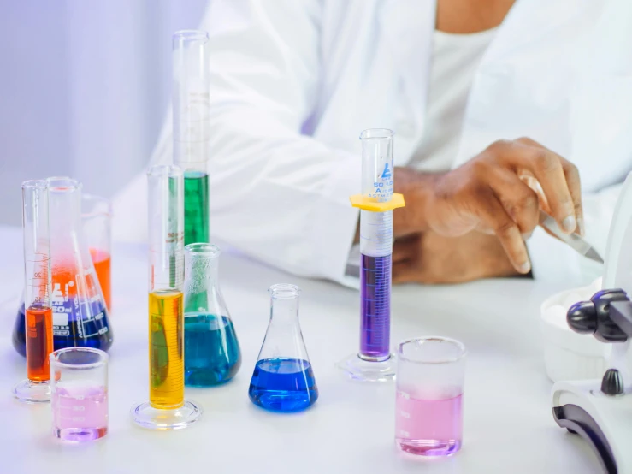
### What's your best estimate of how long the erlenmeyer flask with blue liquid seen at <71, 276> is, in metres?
0.129

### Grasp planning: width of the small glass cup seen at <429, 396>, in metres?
0.044

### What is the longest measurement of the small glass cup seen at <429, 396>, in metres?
0.079

